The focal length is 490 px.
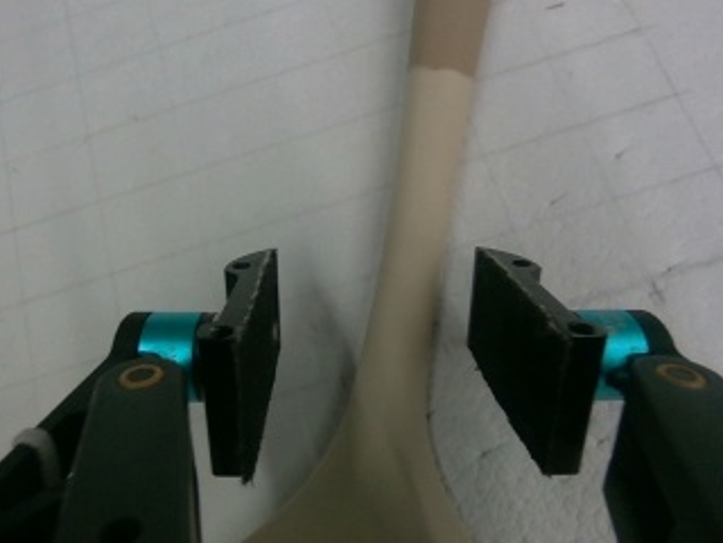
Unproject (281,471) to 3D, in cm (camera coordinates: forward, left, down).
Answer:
(10.3, 1.7, 4.3)

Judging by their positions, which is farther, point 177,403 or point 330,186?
point 330,186

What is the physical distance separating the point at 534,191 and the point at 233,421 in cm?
8.4

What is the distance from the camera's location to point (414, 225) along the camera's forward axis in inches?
4.39

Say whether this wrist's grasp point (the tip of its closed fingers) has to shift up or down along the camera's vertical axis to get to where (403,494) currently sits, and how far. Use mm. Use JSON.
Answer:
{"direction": "down", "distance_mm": 33}

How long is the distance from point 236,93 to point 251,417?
0.09 metres

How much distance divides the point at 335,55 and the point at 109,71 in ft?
0.20

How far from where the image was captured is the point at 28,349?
0.11m

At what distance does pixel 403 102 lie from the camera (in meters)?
0.12

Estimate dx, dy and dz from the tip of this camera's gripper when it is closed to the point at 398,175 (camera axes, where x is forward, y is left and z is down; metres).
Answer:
(0.003, -0.008, -0.029)

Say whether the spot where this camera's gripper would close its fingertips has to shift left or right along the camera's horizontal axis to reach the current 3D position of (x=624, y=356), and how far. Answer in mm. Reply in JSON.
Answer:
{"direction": "right", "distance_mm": 36}

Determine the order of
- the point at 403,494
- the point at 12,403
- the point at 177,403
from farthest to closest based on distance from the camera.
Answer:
1. the point at 12,403
2. the point at 403,494
3. the point at 177,403

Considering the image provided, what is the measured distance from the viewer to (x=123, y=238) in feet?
0.38

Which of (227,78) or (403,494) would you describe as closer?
(403,494)

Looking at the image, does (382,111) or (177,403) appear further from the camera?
(382,111)

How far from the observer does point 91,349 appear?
111mm

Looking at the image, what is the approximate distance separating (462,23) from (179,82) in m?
0.07

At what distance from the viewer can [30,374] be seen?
0.11 m

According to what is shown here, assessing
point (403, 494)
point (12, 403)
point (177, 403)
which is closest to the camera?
point (177, 403)

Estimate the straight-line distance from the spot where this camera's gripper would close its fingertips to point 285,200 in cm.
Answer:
3.0

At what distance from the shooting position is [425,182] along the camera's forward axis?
114mm

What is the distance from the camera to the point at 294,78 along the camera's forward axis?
0.12 m

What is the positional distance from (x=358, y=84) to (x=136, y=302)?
7.6 centimetres

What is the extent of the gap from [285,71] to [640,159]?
0.286ft

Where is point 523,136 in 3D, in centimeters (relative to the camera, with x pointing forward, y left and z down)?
(11.8, -3.8, -3.2)

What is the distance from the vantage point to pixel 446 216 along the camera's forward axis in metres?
0.11

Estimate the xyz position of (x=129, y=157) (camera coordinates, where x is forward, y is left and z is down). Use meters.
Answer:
(0.121, 0.059, -0.029)
